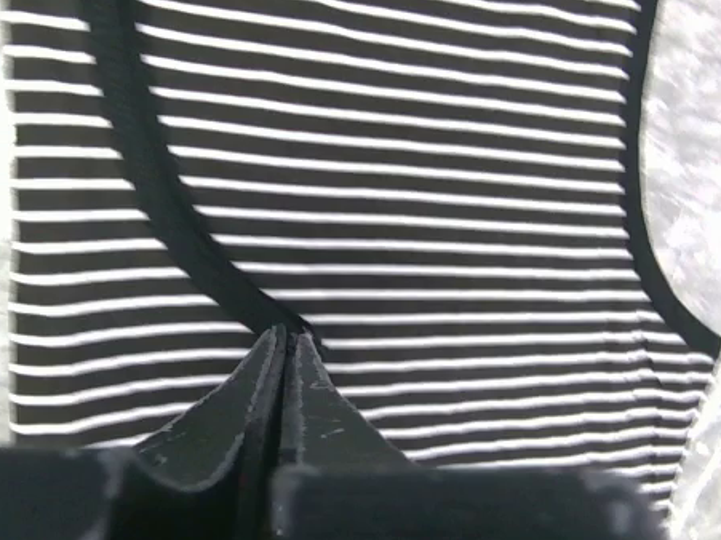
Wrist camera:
The z-distance from the camera to point (91, 254) is twenty centimetres.
Point (661, 355) is at a depth of thirty-one centimetres.
Measured in 3D, the distance from point (387, 37) to point (661, 355) is twenty centimetres.
Of point (69, 381) and point (408, 414), the one sitting further away is point (408, 414).
Point (117, 301) appears at a camera distance of twenty centimetres.
Point (251, 21) appears at a camera distance of twenty-one centimetres.
Measured point to point, point (117, 301) and point (408, 414) are twelve centimetres apart.
The estimated depth of point (387, 37) from the camera is twenty-three centimetres.
